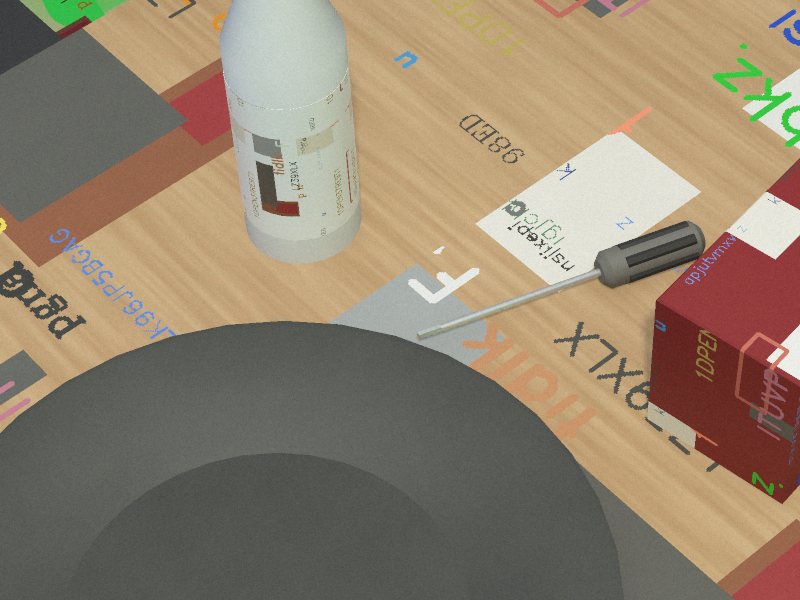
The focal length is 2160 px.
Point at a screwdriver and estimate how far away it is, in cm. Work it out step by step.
Pixel: (612, 267)
Edges: (417, 336), (703, 235)
Apparent span = sqrt((703 - 417)^2 + (336 - 235)^2) = 303 px
Actual span ≈ 12.7 cm
Depth = focal length * actual span / apparent span = 2160 * 12.7 / 303 = 90.5 cm
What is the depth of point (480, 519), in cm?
82.0
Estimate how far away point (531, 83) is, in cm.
98.1
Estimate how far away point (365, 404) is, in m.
0.854
